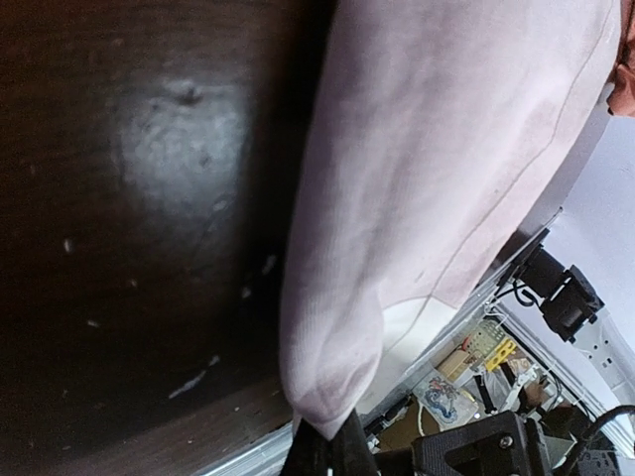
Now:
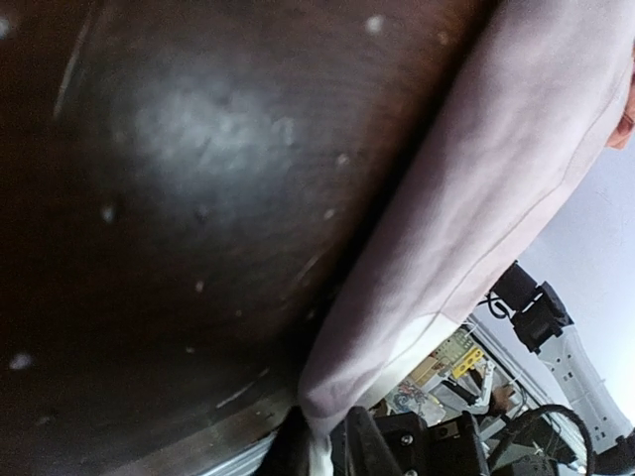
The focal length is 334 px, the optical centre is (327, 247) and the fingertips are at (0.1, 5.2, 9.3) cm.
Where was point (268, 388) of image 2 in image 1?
[233, 380]
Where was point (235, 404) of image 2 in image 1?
[194, 396]
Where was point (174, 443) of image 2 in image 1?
[132, 439]
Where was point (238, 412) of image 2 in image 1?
[206, 406]
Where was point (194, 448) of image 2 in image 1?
[167, 446]
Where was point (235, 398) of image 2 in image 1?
[189, 388]
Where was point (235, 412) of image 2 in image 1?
[201, 406]
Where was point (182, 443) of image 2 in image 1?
[144, 439]
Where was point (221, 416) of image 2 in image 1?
[184, 410]
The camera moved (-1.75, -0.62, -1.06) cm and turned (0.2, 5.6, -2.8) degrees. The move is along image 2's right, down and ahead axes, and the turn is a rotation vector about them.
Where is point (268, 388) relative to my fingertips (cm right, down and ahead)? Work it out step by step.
Same point in image 1: (233, 380)
Lens distortion: noticeable, but triangulation still works here
With the camera's turn undone = (233, 380) rotated by (-0.2, -5.6, 2.8) degrees = (190, 380)
Shift in x = 190 − 268 = -78 px
Pixels from centre = 190 − 327 = -137 px
Depth = (focal length × move right − pixels from centre × move ahead) / shift = (334 × (-1.75) − (-137) × (-1.06)) / (-78) = (-584.5 − 145.22) / (-78) = -729.72 / (-78) = 9.4 cm
Right of the camera ≈ -1.8 cm
Down from the camera ≈ 4.2 cm
Offset = (right, down, depth) − fingertips = (-1.8, 4.2, 9.4) − (0.1, 5.2, 9.3) = (-1.9, -1.0, 0.1) cm
If I closed now, would that point be between the fingertips? yes
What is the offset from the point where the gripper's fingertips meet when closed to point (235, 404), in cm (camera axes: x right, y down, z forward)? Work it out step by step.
Same point in image 1: (194, 396)
Lens distortion: too large to triangulate
Depth ≈ 8.1 cm
Right of the camera ≈ -2.5 cm
Down from the camera ≈ 4.2 cm
Offset = (right, down, depth) − fingertips = (-2.5, 4.2, 8.1) − (0.1, 5.2, 9.3) = (-2.6, -1.0, -1.2) cm
If I closed now, would that point be between the fingertips? maybe
